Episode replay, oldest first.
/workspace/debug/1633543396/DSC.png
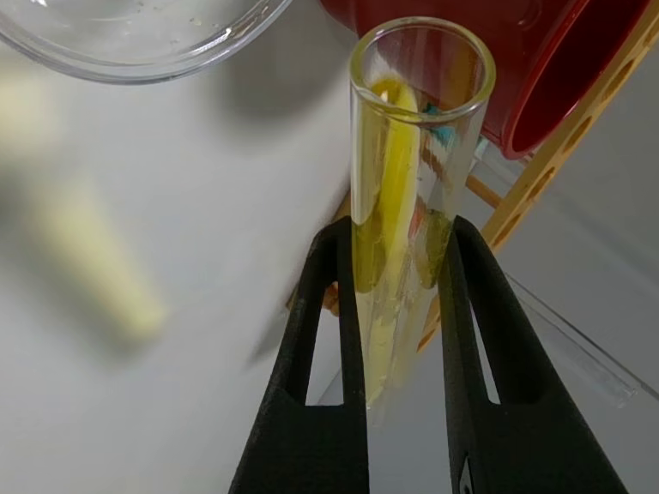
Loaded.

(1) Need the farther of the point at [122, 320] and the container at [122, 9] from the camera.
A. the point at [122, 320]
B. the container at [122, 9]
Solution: A
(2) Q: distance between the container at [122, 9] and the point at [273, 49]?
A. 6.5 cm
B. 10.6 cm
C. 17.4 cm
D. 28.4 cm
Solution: A
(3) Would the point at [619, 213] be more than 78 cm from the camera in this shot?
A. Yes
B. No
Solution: B
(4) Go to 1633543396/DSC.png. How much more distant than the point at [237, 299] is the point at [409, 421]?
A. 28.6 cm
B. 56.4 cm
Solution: A
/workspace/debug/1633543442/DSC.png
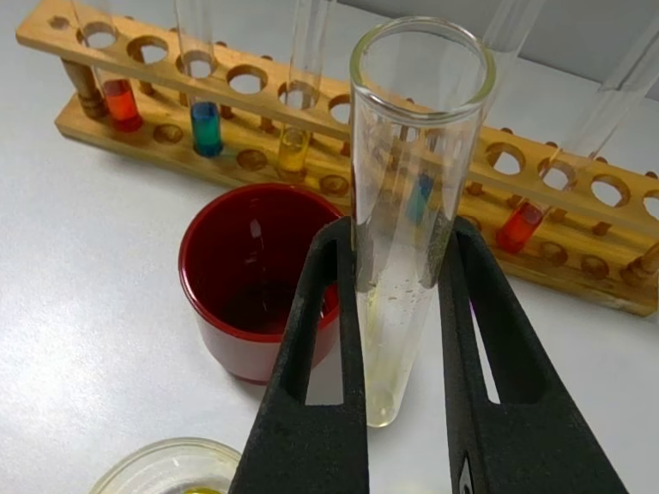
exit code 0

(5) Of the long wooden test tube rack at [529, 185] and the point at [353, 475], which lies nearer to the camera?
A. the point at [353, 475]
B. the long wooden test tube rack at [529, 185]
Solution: A
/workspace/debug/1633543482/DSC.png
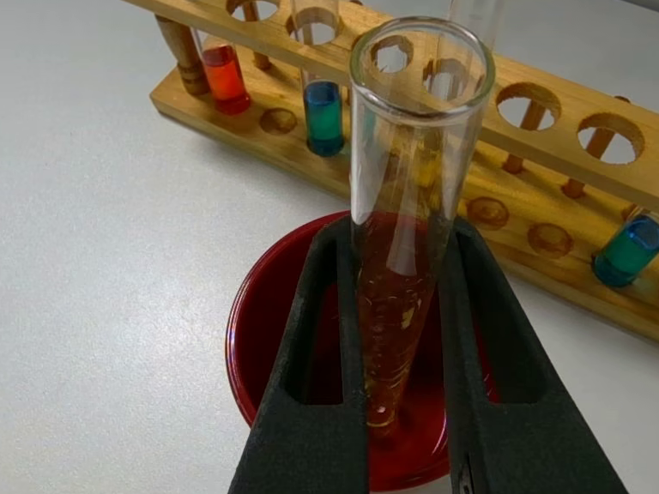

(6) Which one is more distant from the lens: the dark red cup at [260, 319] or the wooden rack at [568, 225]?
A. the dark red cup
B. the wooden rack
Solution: B
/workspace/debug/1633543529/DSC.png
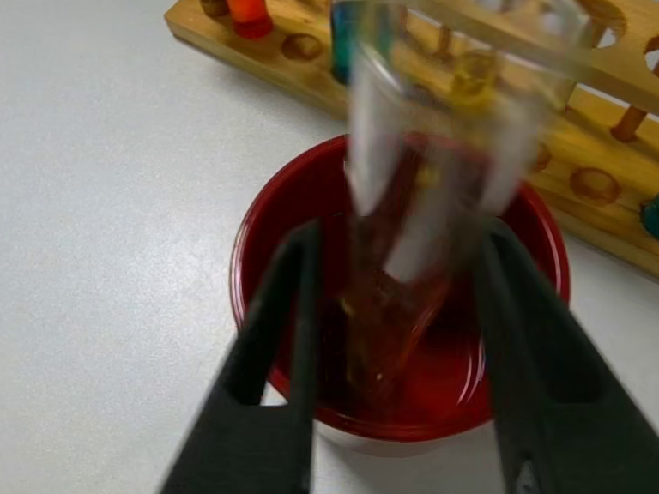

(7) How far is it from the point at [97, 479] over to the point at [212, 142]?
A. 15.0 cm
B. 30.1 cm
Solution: A
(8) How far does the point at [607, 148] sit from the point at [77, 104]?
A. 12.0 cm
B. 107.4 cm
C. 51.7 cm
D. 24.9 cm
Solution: D
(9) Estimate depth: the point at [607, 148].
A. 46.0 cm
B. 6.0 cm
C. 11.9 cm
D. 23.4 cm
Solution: D
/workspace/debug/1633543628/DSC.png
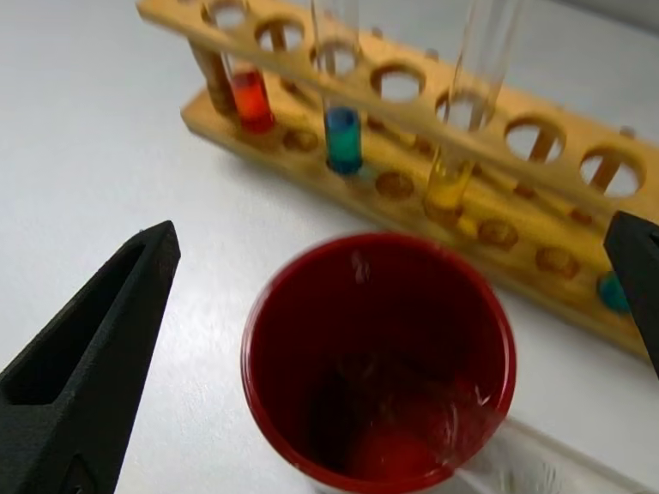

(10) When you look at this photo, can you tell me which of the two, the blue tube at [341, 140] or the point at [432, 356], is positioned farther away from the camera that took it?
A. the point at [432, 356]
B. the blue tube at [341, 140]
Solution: B
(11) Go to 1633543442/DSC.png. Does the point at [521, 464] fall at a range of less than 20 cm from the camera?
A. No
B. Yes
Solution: B
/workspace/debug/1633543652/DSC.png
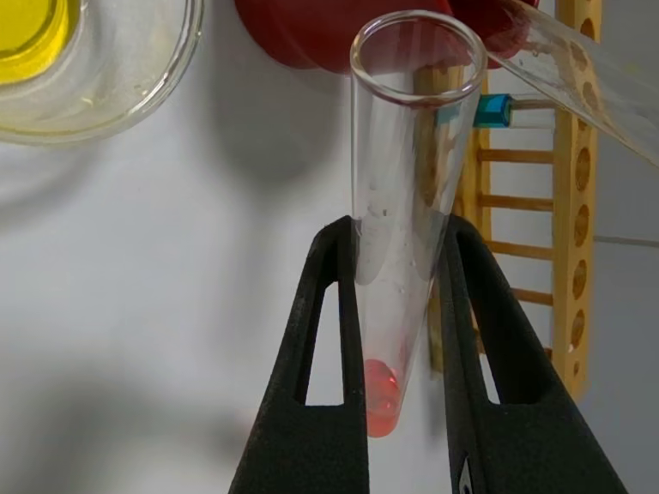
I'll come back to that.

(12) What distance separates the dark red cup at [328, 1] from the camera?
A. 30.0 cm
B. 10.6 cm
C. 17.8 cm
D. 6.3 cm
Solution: C
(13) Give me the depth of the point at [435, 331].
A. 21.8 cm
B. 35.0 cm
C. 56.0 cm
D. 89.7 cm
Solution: B
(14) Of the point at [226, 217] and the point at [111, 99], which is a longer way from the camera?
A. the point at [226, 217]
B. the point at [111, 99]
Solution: A
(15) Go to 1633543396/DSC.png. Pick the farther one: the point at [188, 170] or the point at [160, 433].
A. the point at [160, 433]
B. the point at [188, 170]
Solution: A
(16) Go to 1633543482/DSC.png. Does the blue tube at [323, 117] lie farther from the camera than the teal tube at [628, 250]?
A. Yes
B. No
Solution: A
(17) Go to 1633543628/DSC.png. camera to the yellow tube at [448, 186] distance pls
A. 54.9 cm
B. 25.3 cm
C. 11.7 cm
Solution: B
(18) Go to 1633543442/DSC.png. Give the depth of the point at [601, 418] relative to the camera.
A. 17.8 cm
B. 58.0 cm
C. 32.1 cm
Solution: C
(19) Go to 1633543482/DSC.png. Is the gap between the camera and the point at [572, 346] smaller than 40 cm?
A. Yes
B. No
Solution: A
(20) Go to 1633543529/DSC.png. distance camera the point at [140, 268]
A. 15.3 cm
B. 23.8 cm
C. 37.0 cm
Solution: B
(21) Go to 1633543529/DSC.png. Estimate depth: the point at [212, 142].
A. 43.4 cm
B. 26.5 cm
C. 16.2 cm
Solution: B
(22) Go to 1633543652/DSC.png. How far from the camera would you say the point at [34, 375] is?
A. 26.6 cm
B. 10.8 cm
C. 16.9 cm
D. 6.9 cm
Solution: C
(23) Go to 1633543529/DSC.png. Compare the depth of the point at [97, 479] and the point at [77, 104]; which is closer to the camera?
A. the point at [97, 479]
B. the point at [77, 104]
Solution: A
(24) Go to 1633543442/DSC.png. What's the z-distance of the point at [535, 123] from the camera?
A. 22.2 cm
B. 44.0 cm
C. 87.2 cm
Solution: B
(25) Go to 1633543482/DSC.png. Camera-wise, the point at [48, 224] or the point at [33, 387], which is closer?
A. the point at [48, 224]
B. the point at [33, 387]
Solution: B
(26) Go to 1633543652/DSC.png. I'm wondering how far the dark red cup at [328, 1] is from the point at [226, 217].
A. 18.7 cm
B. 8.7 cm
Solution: B
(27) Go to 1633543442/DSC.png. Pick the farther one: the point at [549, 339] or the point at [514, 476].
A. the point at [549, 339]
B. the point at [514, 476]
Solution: A
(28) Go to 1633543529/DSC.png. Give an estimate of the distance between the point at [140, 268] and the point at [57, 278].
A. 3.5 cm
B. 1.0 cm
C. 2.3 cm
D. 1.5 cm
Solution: A
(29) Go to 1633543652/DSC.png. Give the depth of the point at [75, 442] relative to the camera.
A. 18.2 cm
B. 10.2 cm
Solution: A
